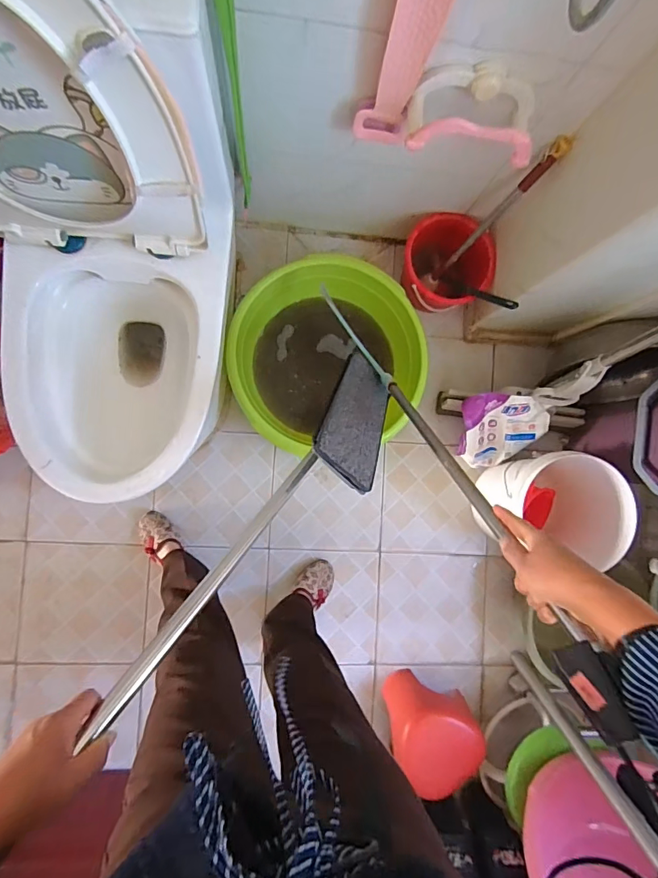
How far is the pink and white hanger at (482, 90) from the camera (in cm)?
74.5
